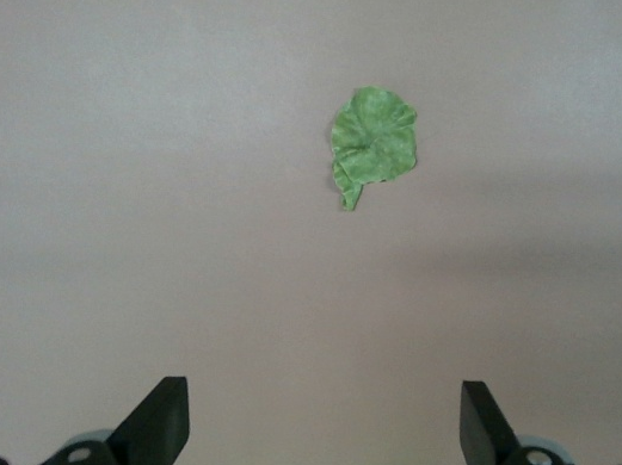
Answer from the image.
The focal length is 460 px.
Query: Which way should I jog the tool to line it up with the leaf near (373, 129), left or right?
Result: right
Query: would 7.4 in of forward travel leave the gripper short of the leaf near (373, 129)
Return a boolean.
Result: True
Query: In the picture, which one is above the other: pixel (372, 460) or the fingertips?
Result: The fingertips
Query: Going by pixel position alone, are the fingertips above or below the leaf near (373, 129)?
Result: Below
